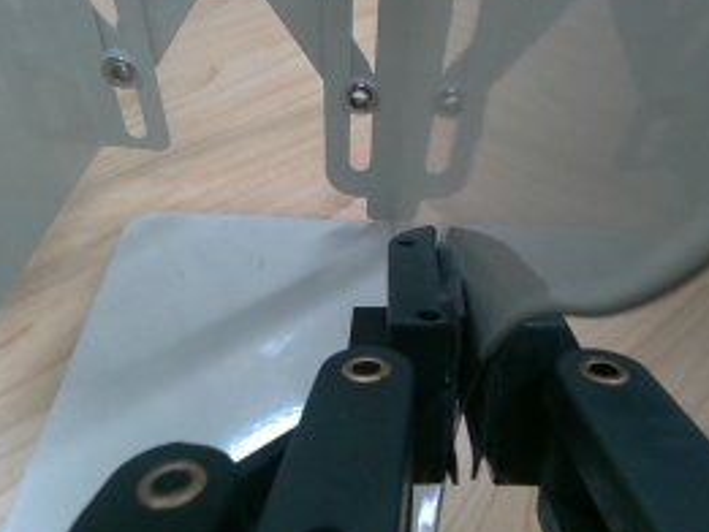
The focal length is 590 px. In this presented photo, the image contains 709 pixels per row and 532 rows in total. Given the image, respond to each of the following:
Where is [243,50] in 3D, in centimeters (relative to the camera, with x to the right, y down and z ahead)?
(-5.3, -10.5, 28.6)

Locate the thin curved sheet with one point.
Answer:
(696, 123)

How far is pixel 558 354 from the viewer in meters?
0.076

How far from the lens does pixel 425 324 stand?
0.260ft

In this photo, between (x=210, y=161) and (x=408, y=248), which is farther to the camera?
(x=210, y=161)

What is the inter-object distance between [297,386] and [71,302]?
2.78 inches

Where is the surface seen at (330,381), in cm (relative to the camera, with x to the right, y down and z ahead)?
(-0.3, 1.4, 7.0)

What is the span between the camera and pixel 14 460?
0.462 feet

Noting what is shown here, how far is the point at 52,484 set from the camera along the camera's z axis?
13.7 centimetres

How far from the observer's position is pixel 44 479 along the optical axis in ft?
0.452

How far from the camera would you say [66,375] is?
156 mm

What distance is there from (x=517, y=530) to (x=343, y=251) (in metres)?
0.097

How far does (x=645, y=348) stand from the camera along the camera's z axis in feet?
0.560

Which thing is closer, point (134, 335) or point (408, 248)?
point (408, 248)

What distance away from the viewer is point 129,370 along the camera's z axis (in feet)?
0.520

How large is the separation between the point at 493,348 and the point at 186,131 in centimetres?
18.9

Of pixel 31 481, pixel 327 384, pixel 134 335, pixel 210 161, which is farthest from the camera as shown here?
pixel 210 161
